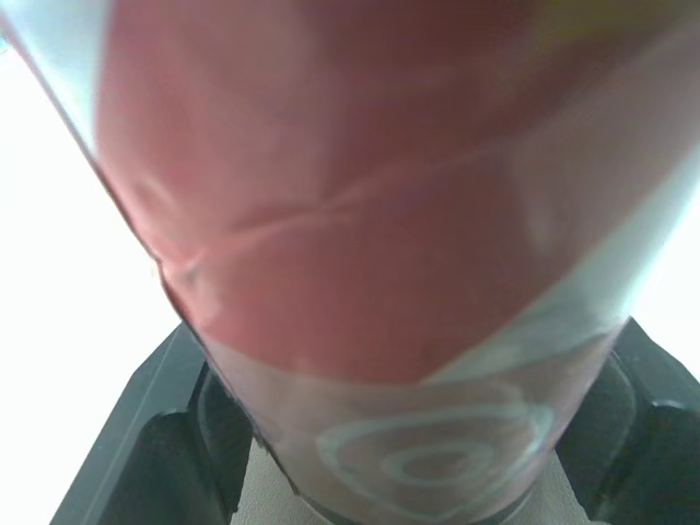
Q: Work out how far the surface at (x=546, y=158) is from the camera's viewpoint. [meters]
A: The surface at (x=546, y=158) sits about 0.040 meters away.
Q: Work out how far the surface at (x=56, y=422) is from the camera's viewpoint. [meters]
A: The surface at (x=56, y=422) sits about 0.107 meters away.
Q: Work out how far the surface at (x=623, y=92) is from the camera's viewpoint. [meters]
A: The surface at (x=623, y=92) sits about 0.038 meters away.
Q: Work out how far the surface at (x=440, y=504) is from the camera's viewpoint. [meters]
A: The surface at (x=440, y=504) sits about 0.063 meters away.
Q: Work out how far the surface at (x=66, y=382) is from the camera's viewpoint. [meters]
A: The surface at (x=66, y=382) sits about 0.116 meters away.
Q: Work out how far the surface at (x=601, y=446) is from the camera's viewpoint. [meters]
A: The surface at (x=601, y=446) sits about 0.064 meters away.
